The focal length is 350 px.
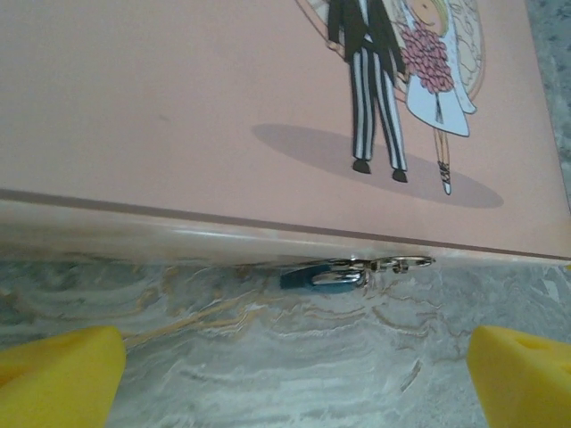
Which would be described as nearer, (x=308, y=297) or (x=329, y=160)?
(x=329, y=160)

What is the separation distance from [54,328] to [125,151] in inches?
3.56

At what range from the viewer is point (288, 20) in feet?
0.275

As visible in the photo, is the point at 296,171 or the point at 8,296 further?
the point at 8,296

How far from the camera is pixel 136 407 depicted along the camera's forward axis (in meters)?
0.123

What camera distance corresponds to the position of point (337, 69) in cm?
9.1

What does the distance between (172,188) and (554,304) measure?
411 millimetres

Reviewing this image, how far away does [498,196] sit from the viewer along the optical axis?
129mm

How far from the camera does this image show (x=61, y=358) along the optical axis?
7.1 centimetres

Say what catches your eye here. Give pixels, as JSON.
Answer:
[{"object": "silvery ring", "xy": [406, 263]}, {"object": "padlock", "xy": [332, 278]}]

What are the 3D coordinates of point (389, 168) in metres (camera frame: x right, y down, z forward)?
(0.027, -0.012, 0.096)

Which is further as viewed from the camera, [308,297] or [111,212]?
[308,297]

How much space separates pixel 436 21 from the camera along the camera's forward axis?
128mm

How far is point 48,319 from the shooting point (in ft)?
0.374

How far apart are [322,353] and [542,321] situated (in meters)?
0.266

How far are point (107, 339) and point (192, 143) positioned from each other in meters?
0.057

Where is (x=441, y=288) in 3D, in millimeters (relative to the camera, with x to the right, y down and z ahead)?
(105, 51, 241)

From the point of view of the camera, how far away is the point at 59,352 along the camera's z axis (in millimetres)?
74
